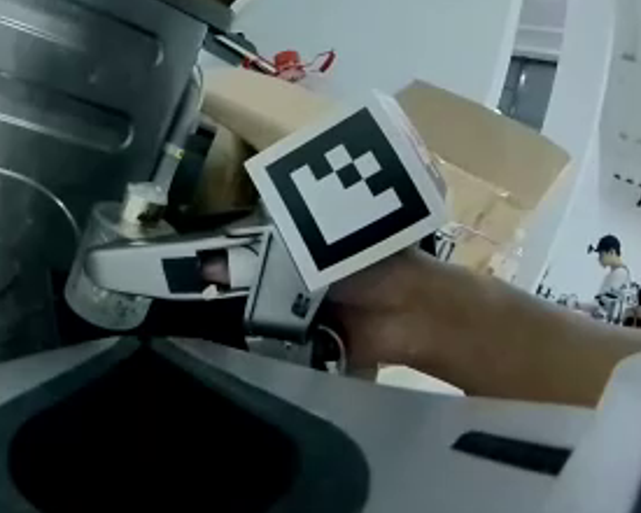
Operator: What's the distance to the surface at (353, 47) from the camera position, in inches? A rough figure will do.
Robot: About 57 inches.
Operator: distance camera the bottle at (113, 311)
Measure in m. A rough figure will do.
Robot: The depth is 0.21 meters.
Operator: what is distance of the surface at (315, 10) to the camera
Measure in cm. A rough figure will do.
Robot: The camera is 157 centimeters from the surface at (315, 10).
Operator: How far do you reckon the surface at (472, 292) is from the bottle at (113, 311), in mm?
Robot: Just about 213 millimeters.
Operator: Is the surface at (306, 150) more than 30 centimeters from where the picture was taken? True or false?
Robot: False.
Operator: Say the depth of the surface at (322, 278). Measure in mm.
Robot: It's roughly 160 millimeters from the lens.
